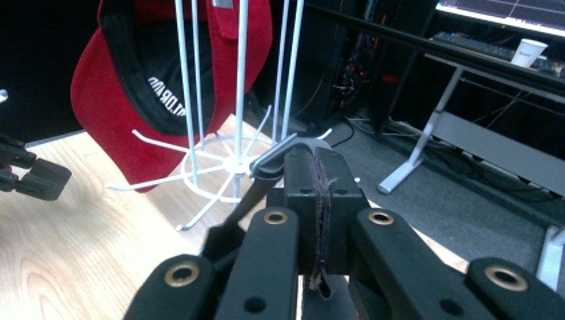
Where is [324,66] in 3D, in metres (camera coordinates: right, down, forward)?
(0.240, -0.530, 1.638)

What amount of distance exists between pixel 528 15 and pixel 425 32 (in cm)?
38.0

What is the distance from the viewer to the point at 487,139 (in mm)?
1415

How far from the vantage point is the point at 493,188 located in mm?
1695

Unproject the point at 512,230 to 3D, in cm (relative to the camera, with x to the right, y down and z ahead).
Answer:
(114.2, 34.9, 142.5)

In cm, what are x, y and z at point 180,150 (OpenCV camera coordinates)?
(-12.2, -1.2, 34.9)

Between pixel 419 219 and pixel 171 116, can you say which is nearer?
pixel 171 116

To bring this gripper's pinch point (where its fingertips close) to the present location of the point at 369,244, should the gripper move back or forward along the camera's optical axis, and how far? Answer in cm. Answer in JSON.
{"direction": "back", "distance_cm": 4.7}

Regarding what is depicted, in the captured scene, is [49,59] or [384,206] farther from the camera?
[384,206]

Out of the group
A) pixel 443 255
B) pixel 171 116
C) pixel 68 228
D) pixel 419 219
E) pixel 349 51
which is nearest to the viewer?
pixel 171 116

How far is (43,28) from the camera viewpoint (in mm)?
1032

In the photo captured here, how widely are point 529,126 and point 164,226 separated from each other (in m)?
1.889

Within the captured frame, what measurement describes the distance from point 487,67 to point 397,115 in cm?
122.8

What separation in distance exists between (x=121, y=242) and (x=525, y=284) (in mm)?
460

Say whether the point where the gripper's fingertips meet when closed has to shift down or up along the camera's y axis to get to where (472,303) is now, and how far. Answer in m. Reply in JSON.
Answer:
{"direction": "down", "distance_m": 0.018}

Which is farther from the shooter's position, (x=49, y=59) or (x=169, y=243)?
(x=49, y=59)

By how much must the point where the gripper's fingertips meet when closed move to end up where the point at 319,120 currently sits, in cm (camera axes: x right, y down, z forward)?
(22.6, -25.3, 172.6)

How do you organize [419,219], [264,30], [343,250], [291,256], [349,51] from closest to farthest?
1. [291,256]
2. [343,250]
3. [264,30]
4. [419,219]
5. [349,51]

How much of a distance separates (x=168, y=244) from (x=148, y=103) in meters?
0.210

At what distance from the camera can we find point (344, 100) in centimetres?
195.0

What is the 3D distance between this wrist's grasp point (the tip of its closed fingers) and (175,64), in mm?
279

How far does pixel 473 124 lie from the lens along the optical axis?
1442 mm

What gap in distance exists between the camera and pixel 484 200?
1590 millimetres

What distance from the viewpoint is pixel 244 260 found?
0.059 m

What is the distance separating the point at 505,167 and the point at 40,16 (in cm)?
205.0

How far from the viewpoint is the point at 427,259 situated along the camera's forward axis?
5.9 cm

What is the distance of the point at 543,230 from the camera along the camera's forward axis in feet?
4.803
